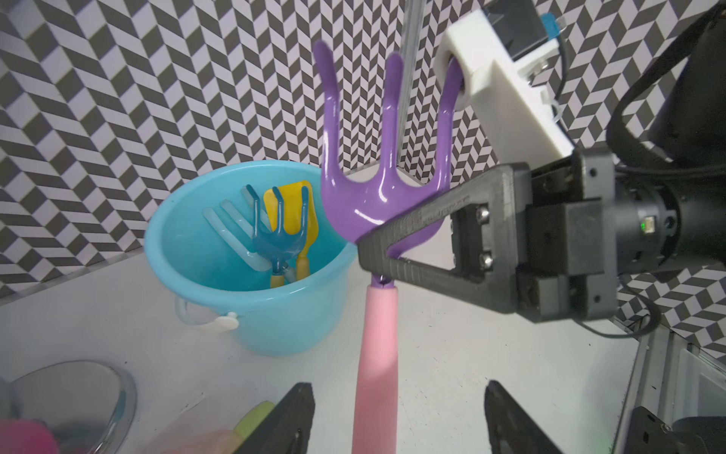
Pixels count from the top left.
farther from lens, the point at [513, 311] or the point at [197, 106]: point at [197, 106]
d_depth(the point at [346, 208], the point at [512, 308]) (metres): 0.03
the point at [641, 31] z distance from camera (metres): 0.36
nearer item, the point at [279, 22] vs the point at [529, 310]: point at [529, 310]
